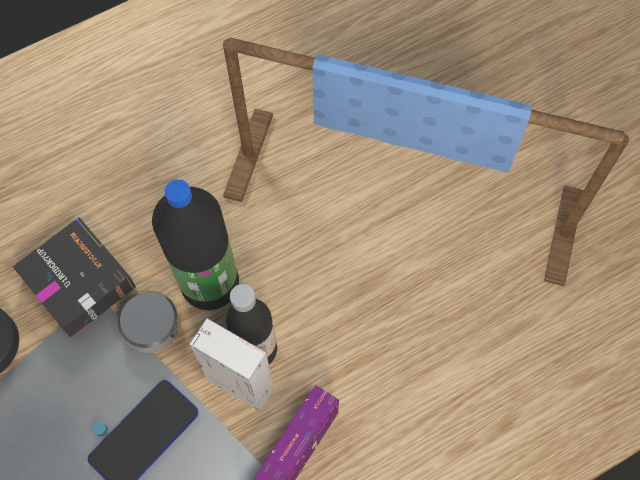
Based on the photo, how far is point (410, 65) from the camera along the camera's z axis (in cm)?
149.9

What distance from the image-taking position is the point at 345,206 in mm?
1401

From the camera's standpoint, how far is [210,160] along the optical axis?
1434 mm

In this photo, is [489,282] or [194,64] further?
[194,64]

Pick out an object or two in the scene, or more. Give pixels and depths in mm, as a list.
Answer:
- bottle [251, 320]: 1145 mm

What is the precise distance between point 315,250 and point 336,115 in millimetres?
242

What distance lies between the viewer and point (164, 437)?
1255mm

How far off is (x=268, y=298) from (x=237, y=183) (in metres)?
0.191

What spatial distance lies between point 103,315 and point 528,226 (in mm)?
649

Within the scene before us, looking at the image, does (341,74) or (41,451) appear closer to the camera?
(341,74)

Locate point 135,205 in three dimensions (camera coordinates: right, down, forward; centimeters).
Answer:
(-28.5, -5.3, 140.5)

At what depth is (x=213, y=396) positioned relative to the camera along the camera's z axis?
1.288m

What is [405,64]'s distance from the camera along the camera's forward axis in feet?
4.920

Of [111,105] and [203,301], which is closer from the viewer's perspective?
[203,301]

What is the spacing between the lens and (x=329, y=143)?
144.4 cm

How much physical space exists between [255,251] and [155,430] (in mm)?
301

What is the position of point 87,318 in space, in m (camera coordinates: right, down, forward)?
(-0.335, 0.113, 1.311)

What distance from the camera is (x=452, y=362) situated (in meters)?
1.304
